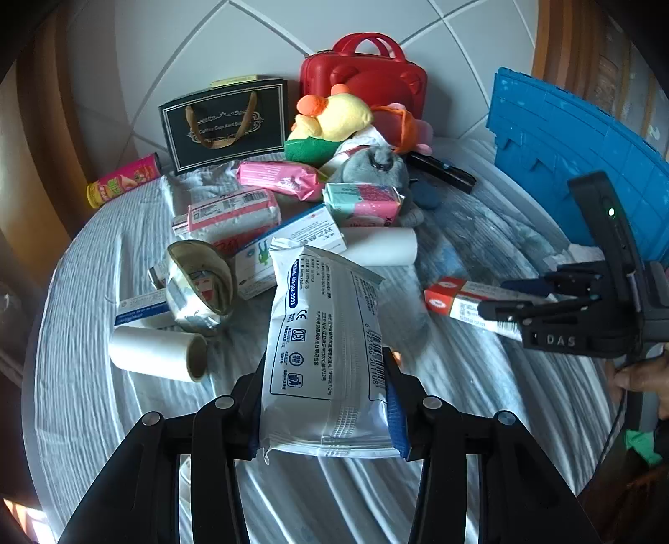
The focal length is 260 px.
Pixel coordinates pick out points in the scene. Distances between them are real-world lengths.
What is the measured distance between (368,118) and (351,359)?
13.25 inches

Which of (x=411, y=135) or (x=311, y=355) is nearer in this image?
(x=311, y=355)

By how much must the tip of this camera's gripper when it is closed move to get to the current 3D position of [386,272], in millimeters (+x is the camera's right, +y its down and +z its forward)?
(66, -51, 164)

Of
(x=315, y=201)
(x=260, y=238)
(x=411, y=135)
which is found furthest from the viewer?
(x=411, y=135)

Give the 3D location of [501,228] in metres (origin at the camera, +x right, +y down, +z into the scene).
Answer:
(0.297, -0.100, 0.367)

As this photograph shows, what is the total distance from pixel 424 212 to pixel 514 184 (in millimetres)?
368

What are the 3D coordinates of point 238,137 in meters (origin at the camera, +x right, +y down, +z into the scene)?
(-0.188, -0.307, 0.446)

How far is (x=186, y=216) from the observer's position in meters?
0.337

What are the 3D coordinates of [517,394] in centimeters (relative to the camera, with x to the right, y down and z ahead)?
(19.0, 11.0, 19.3)

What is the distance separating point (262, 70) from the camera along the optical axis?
452mm

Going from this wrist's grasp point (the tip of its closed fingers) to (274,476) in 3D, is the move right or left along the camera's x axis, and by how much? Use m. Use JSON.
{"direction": "left", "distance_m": 0.041}

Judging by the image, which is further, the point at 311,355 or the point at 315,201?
the point at 315,201

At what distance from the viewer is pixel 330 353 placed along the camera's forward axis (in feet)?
0.305

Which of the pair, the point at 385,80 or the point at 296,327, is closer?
the point at 296,327

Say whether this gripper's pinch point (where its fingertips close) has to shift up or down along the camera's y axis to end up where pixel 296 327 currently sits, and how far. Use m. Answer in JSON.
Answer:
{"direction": "up", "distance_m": 0.019}

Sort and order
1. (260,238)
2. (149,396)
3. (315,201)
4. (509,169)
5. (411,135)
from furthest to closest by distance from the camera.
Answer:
(509,169) > (411,135) > (315,201) > (260,238) > (149,396)

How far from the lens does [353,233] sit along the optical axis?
0.275 meters

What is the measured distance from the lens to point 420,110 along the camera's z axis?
19.77 inches

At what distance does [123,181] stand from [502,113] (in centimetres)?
94.4

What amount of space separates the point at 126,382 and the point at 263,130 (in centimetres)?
52.3

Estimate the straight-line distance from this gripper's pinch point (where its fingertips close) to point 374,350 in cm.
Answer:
3.5

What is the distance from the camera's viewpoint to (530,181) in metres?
0.446

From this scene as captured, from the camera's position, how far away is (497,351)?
22.0 centimetres

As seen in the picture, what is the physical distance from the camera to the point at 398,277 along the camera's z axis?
0.293m

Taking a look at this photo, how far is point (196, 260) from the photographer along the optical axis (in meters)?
0.260

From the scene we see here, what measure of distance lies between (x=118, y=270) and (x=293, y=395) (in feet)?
1.233

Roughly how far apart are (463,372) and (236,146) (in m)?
0.574
